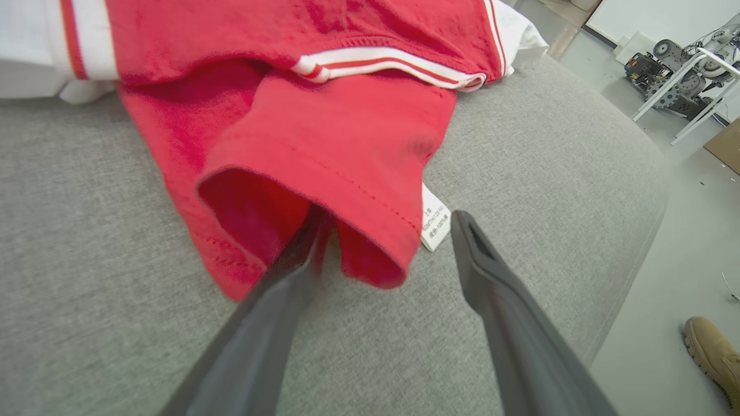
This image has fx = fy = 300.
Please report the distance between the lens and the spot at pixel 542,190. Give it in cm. Estimated at 20.8 cm.
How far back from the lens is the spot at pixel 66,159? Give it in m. That's 0.108 m.
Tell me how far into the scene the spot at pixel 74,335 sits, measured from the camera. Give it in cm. It's 8.3 cm away.
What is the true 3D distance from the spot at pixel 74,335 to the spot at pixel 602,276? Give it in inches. roughly 10.5 in
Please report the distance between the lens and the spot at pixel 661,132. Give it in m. Looks like 1.750 m.
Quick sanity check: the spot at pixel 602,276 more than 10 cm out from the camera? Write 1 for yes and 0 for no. 1
